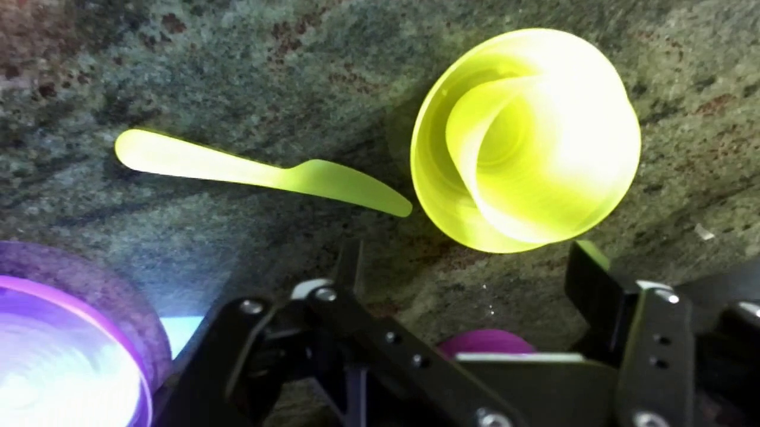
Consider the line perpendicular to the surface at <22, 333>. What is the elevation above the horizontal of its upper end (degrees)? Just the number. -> 87
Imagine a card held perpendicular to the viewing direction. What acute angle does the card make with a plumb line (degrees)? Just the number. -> 66
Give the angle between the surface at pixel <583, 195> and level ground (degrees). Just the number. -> 80
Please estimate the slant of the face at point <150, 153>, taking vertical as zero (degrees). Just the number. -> 84
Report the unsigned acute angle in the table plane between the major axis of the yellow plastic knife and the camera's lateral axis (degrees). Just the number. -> 14
